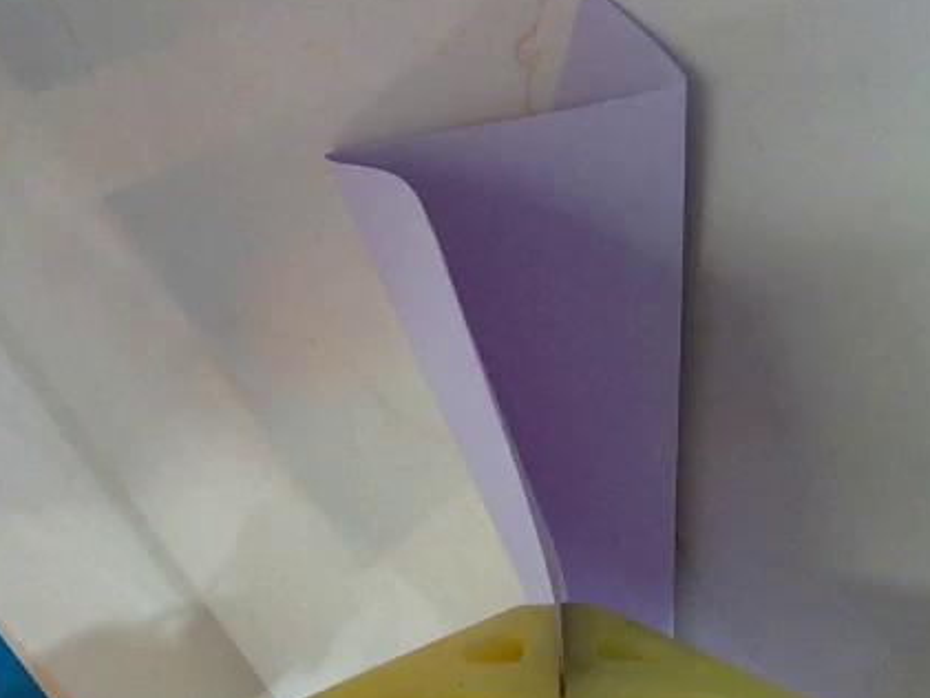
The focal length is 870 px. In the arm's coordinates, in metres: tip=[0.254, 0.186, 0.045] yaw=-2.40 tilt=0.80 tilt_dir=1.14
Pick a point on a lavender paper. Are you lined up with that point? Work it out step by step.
Lavender paper: at (599, 383)
Where the gripper would land if lowered vertically: (749, 464)
Error right in the picture ≈ -0.019 m
Error up in the picture ≈ 0.007 m
Picture right, in the arm's axes = (cos(yaw), sin(yaw)) = (cos(-2.40), sin(-2.40)) = (-0.737, -0.675)
Picture up, in the arm's axes = (-sin(yaw), cos(yaw)) = (0.675, -0.737)
Move = error right × picture right + error up × picture up = -0.019 × (-0.737, -0.675) + 0.007 × (0.675, -0.737) = (0.019, 0.008) m
New position = tip + move = (0.254, 0.186) + (0.019, 0.008) = (0.273, 0.194) m
Distance to move = √(0.019² + 0.008²) = 0.021 m
Lined up (within 0.02 m)? 0.021 ≥ 0.02, so no
